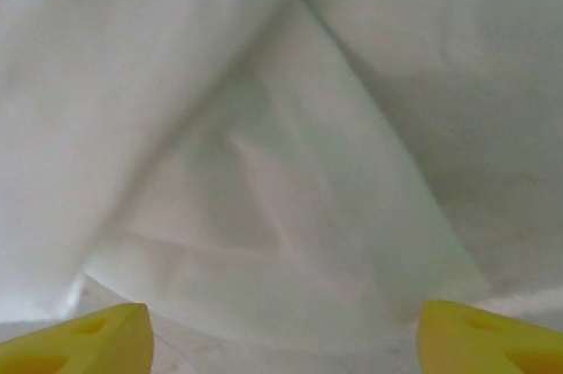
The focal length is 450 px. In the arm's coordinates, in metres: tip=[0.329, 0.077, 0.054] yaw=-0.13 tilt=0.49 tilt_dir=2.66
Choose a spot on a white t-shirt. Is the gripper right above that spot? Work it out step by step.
White t-shirt: pixel (293, 211)
Going straight down, the gripper lands at: (343, 245)
Offset right in the picture ≈ -0.015 m
Offset up in the picture ≈ 0.008 m
Picture right, in the arm's axes = (cos(yaw), sin(yaw)) = (cos(-0.13), sin(-0.13)) = (0.992, -0.130)
Picture up, in the arm's axes = (-sin(yaw), cos(yaw)) = (0.130, 0.992)
Move = offset right × picture right + offset up × picture up = -0.015 × (0.992, -0.130) + 0.008 × (0.130, 0.992) = (-0.014, 0.010) m
Goal = tip + move = (0.329, 0.077) + (-0.014, 0.010) = (0.315, 0.087) m
Length of the move = √((-0.014)² + 0.010²) = 0.017 m
Lined up (within 0.02 m)? 0.017 < 0.02, so yes
